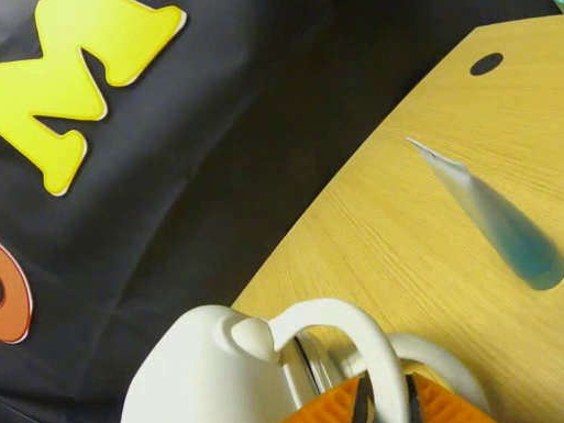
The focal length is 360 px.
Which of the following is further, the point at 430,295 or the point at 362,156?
the point at 362,156

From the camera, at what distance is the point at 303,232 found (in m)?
0.487

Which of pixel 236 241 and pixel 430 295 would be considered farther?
pixel 236 241

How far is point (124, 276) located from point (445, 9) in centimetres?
70.7

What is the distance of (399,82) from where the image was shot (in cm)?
48.3

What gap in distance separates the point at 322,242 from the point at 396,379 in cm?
32.1

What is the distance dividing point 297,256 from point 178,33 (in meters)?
0.387

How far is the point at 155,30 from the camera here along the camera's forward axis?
0.405m

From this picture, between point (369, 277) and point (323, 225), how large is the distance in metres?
0.151

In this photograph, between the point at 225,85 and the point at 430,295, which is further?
the point at 225,85

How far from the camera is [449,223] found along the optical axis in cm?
26.6

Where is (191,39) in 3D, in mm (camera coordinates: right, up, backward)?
(-143, 263, -418)

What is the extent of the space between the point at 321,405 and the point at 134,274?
473 millimetres

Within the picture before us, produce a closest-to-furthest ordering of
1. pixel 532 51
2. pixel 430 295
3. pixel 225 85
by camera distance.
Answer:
pixel 430 295
pixel 532 51
pixel 225 85

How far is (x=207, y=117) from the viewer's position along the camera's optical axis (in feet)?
1.495

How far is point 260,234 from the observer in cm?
52.1

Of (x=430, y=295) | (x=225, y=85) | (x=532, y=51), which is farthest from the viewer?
(x=225, y=85)

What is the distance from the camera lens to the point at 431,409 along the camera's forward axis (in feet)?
0.291

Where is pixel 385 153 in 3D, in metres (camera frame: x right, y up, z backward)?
(0.132, 0.088, -0.437)

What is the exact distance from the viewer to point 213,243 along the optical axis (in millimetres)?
512

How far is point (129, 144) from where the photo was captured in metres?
0.450

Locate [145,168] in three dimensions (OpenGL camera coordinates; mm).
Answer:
(-195, 68, -463)

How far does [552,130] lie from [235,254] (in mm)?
449
